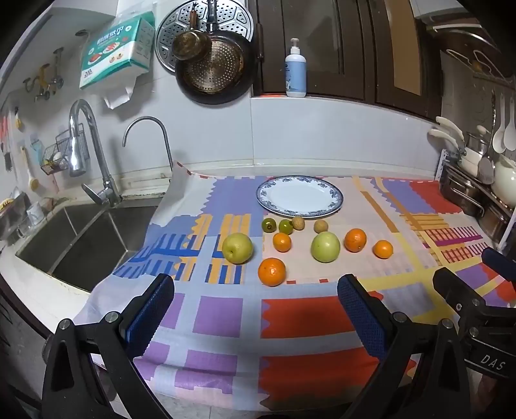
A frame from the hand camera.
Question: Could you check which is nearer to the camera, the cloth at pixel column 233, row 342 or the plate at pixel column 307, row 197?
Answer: the cloth

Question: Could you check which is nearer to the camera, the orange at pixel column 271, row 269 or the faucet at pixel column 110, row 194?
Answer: the orange

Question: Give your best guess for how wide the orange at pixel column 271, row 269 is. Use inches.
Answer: 1.5 in

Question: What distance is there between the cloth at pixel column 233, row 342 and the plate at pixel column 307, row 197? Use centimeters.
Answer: 38.1 cm

